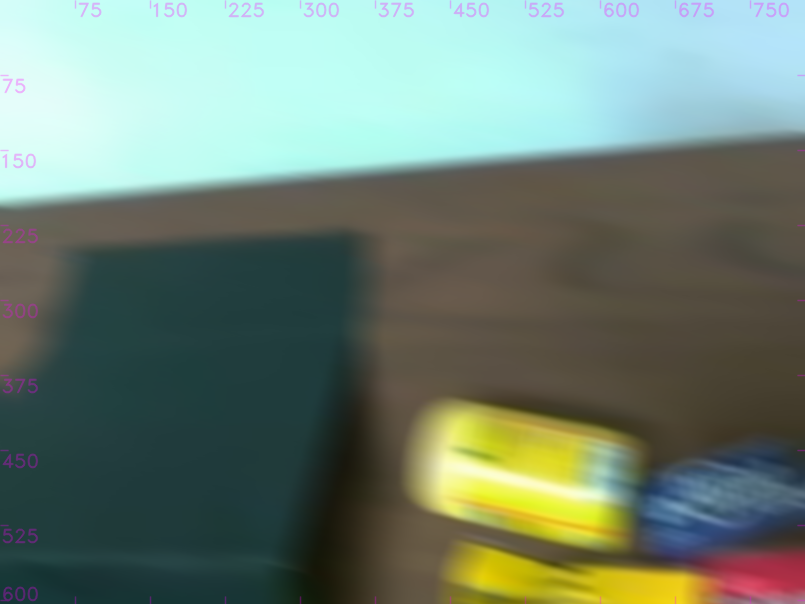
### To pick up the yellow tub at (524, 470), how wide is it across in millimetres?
I'd put it at 55 mm.

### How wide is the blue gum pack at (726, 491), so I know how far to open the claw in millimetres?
About 42 mm, judging by the image.

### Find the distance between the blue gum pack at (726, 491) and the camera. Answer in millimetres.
391 mm, roughly.

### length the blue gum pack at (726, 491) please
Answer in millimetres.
Roughly 80 mm at its longest.

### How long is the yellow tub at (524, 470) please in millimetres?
About 93 mm, I think.

